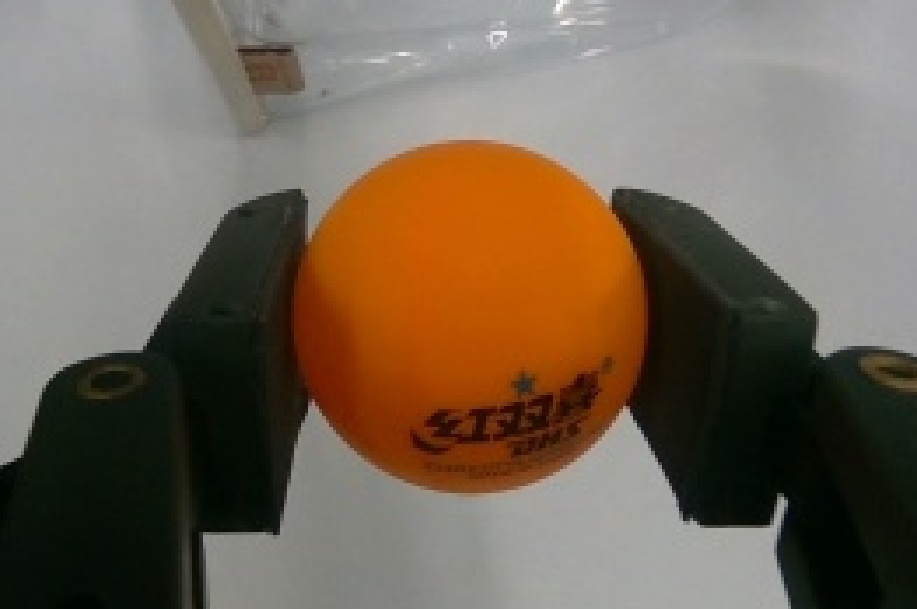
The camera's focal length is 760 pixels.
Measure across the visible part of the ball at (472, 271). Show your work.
Physical size ≈ 4.3 cm
Edge pixels: (472, 141), (472, 491)
Apparent size = 491 - 141 = 350 px
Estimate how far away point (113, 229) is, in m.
0.29
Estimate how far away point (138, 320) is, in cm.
29.1
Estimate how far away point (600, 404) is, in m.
0.09
